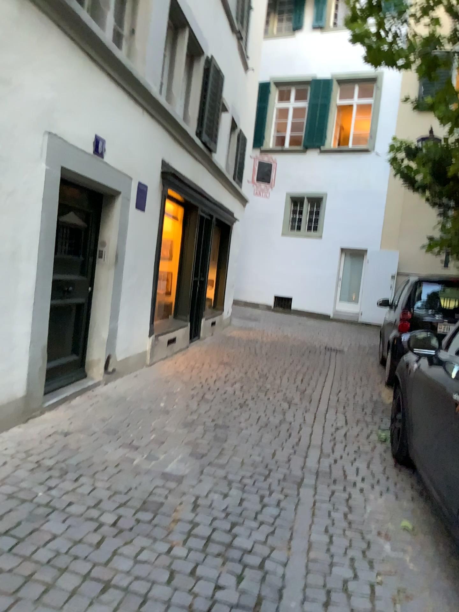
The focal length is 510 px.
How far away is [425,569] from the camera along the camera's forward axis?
7.79 ft

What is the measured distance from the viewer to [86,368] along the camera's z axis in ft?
16.3

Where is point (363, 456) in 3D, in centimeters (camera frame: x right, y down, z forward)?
(101, 118, 382)

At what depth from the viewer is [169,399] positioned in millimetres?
4793

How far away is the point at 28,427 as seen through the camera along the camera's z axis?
141 inches

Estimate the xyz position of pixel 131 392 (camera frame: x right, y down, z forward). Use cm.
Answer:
(-93, 89, 486)

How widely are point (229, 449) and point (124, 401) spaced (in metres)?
1.27

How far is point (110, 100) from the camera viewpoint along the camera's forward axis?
4.48 meters

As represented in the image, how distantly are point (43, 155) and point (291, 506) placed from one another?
2.77 meters

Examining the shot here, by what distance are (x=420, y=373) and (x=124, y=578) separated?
1980 mm

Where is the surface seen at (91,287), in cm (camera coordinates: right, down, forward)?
(-132, -12, 486)

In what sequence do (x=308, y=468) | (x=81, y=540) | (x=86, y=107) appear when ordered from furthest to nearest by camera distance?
(x=86, y=107) → (x=308, y=468) → (x=81, y=540)

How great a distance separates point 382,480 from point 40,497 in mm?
2145

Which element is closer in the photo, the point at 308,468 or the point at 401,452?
the point at 401,452

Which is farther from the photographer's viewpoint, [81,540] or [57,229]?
[57,229]

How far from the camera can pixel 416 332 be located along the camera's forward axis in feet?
10.2

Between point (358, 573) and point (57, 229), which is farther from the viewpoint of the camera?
point (57, 229)

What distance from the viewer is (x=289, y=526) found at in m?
2.68

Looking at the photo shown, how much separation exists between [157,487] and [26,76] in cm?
264

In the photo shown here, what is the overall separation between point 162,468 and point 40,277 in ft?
5.11

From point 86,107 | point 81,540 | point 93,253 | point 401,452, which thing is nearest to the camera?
point 81,540

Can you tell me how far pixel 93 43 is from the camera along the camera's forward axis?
405 centimetres

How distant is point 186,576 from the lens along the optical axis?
2.12 metres
